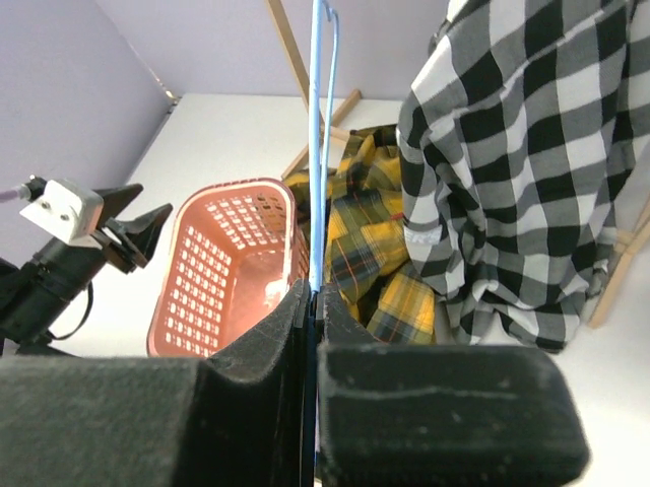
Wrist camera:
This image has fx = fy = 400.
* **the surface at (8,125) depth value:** 76 centimetres.
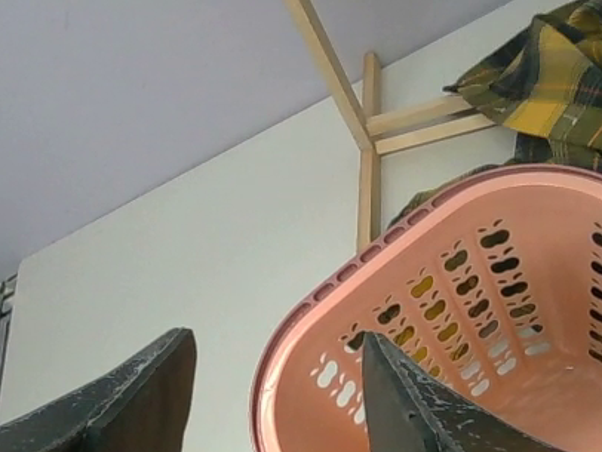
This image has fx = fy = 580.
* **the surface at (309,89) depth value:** 66 centimetres.
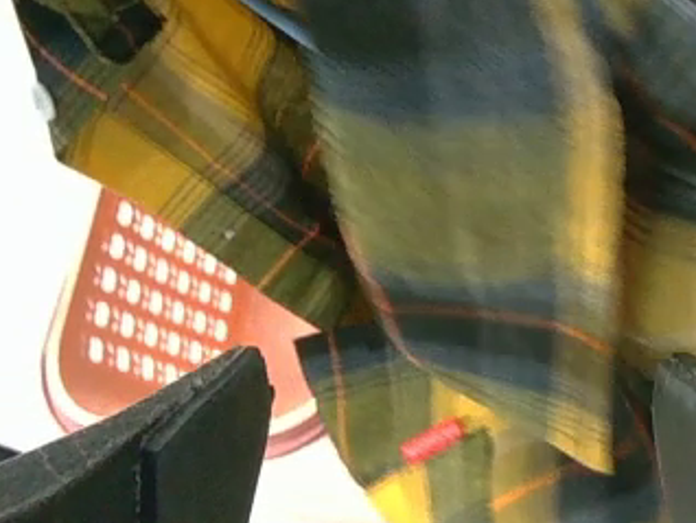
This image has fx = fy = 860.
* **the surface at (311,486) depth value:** 62 centimetres.
